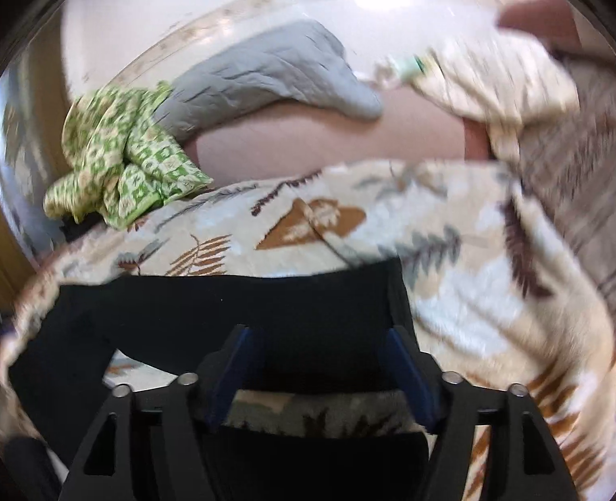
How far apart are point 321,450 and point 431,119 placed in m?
0.562

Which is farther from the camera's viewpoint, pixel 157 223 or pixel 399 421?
pixel 157 223

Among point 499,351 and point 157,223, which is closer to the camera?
point 499,351

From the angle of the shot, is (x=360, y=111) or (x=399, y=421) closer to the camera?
(x=399, y=421)

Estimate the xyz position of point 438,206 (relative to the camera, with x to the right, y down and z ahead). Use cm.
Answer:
(17.8, -6.2, 30.3)

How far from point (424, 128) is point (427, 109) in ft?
0.149

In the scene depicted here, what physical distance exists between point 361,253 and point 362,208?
0.100 m

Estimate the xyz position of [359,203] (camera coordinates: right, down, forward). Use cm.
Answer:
(7.3, -6.8, 34.7)

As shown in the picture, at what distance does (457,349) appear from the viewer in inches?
5.85

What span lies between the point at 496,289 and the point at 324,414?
179 mm

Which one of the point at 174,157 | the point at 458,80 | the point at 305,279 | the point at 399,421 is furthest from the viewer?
the point at 174,157

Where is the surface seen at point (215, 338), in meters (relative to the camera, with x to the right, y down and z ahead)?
(-0.078, 0.073, 0.188)

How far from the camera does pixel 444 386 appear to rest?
65mm

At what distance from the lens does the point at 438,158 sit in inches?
17.67

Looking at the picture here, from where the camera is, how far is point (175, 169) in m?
0.501

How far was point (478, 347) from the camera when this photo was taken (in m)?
0.143

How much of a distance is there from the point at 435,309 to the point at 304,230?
18.8cm

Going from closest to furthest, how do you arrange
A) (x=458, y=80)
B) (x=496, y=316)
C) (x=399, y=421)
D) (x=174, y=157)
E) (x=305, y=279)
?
(x=399, y=421)
(x=496, y=316)
(x=305, y=279)
(x=458, y=80)
(x=174, y=157)

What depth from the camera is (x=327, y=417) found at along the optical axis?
135 mm

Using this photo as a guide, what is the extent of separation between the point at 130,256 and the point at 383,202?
1.424 feet

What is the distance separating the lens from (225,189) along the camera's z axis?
1.675 ft

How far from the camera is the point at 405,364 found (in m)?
0.085

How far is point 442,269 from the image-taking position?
21.5 centimetres
